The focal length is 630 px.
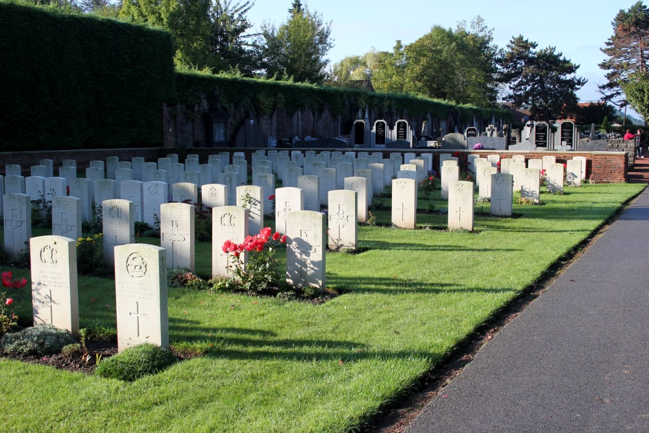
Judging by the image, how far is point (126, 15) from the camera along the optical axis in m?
46.2

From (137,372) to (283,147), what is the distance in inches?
1069

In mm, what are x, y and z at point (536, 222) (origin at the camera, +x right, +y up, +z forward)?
(4322, -119, 12844)

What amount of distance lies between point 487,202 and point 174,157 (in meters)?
10.1

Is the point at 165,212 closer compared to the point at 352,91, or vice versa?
the point at 165,212

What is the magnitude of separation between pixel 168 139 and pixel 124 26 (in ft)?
17.5

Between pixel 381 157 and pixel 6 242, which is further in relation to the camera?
pixel 381 157

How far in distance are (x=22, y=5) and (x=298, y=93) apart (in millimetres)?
17405

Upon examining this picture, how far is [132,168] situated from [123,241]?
417 inches

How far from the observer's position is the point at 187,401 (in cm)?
432

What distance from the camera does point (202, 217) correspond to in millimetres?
10969

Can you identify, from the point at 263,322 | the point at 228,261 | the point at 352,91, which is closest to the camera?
the point at 263,322

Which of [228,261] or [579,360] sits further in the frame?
[228,261]

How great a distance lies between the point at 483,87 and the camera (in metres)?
73.9

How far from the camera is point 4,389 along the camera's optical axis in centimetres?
459

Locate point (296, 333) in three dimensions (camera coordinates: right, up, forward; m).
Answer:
(-0.26, -1.08, 5.83)

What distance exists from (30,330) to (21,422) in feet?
5.46

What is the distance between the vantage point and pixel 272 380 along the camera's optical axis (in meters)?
4.69

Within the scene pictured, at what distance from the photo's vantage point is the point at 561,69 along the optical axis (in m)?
73.9

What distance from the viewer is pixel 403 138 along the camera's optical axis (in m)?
33.9

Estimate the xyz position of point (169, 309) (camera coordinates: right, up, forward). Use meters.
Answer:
(-1.62, -0.98, 6.60)

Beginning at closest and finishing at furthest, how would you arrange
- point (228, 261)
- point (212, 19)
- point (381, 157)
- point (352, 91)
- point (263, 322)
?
point (263, 322), point (228, 261), point (381, 157), point (352, 91), point (212, 19)

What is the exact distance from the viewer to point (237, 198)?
10320mm
